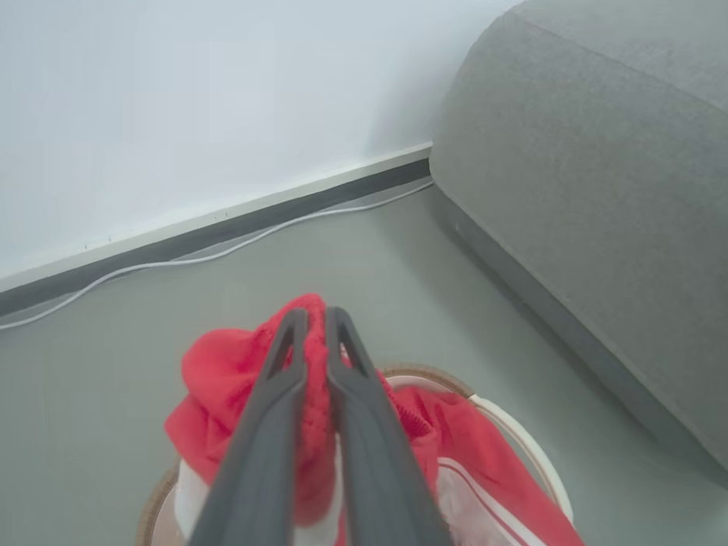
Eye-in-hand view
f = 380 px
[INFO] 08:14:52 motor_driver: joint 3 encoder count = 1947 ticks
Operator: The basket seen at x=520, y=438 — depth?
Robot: 29.1 cm.
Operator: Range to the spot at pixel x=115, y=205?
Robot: 50.6 cm.
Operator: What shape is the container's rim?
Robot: Rounded, like a circle.
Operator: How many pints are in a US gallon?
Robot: Eight pints
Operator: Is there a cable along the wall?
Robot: Yes, there is.
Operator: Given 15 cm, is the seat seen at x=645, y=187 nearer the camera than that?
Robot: No.
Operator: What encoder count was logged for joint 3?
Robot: The logged encoder count for joint 3 was 1947 ticks.
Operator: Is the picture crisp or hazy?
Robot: It looks soft and slightly hazy, with the gripper fingers blurred.
